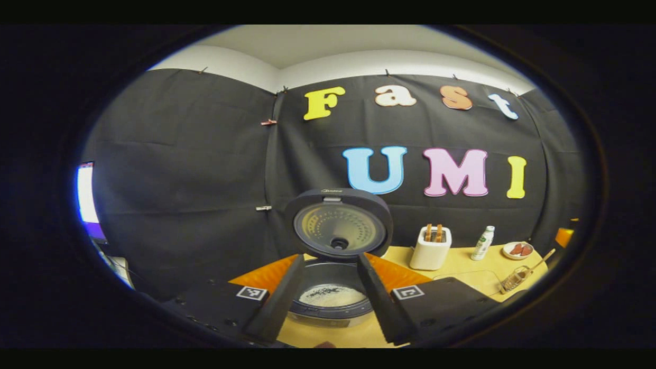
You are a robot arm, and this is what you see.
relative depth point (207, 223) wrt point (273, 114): -36.5 centimeters
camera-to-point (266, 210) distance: 112.1 centimeters
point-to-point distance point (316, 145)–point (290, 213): 69.9 centimeters
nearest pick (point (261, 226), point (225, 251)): point (225, 251)
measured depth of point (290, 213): 36.4 centimeters
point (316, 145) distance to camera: 97.4 centimeters
